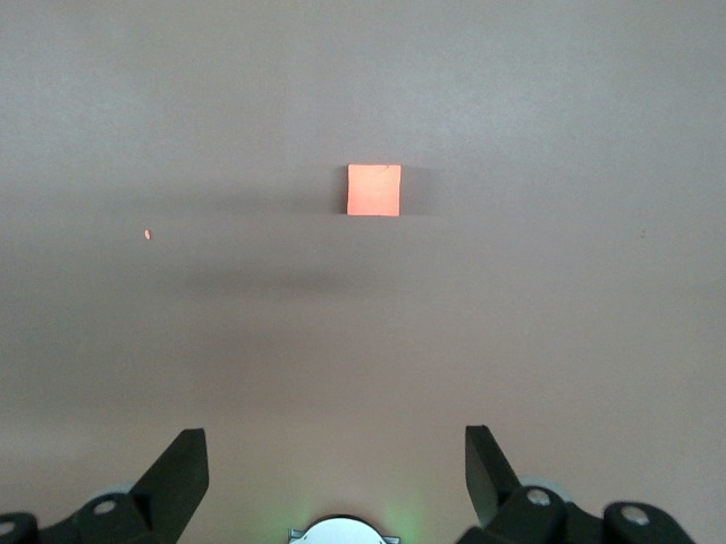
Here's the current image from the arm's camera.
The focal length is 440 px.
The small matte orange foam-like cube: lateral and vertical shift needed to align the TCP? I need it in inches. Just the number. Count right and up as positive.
[1.0, 4.9]
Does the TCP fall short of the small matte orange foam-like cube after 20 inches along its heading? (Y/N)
N
